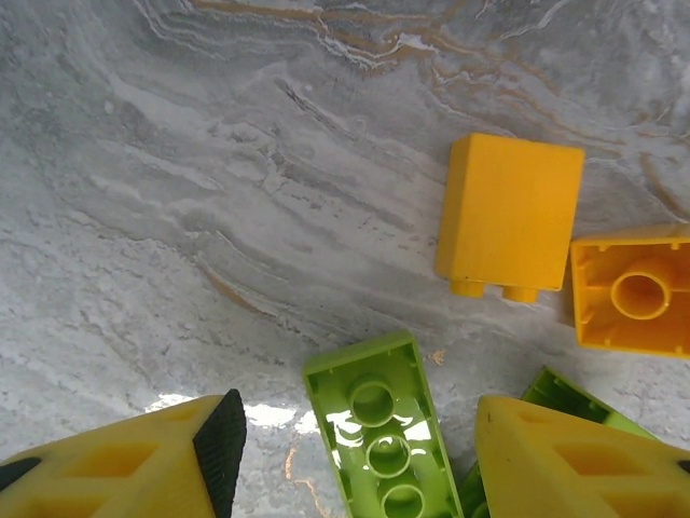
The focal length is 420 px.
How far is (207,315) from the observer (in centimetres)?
12.0

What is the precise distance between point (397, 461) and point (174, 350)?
7.1 cm

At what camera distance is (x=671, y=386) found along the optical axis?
0.14 m

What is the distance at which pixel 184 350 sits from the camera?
0.12 m

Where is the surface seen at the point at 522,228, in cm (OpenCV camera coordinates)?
(4.5, -0.8, 11.0)

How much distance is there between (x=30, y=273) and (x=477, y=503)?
14.3cm

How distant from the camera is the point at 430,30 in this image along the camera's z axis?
0.384ft

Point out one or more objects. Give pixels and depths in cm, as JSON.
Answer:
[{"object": "upside-down green brick", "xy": [387, 426], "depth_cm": 11.8}]

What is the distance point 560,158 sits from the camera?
0.11 m

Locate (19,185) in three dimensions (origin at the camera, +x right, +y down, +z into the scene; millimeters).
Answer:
(-88, -20, 111)

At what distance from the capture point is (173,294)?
0.12m

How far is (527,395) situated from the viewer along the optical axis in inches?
5.14

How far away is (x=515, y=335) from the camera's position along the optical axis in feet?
0.43

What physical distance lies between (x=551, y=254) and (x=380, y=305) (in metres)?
0.05

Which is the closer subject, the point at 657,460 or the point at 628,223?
the point at 657,460

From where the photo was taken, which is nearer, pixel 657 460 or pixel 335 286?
pixel 657 460

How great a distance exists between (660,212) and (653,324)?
0.125ft

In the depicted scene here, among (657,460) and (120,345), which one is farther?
(120,345)
